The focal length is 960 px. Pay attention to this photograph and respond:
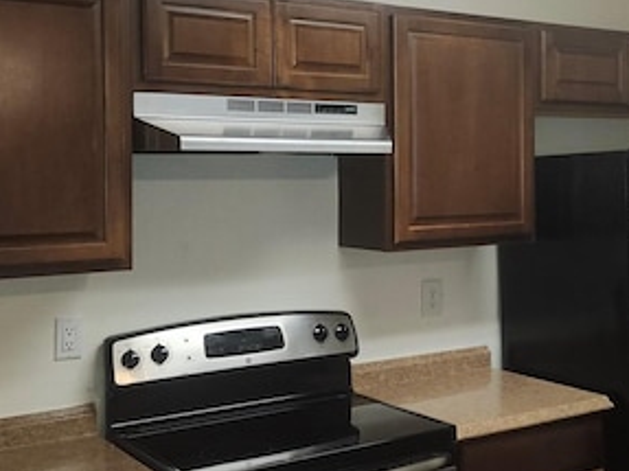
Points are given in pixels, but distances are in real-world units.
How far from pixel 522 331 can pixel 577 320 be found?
0.27 metres

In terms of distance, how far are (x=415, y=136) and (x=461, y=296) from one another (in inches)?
28.7

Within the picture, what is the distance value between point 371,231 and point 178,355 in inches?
25.0

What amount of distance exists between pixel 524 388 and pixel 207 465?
112 centimetres

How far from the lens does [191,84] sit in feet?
8.10

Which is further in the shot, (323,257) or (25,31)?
(323,257)

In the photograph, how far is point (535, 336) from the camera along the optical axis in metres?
3.17

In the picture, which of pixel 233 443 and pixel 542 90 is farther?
pixel 542 90

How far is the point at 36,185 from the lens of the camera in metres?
2.30

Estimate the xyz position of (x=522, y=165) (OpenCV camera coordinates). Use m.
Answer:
(0.65, -0.22, 2.94)

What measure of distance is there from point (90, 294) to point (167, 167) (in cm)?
40

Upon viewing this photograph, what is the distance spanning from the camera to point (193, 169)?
280 cm

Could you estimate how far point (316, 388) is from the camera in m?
2.95

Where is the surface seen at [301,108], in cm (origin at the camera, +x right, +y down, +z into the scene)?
(-3, -34, 256)

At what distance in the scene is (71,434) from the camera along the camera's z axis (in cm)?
265

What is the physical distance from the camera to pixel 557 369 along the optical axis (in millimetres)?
3090

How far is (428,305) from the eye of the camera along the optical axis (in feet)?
10.5

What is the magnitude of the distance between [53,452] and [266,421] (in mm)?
551

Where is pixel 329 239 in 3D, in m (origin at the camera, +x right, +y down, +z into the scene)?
(0.05, 0.01, 3.01)

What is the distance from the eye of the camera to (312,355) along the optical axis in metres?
2.92
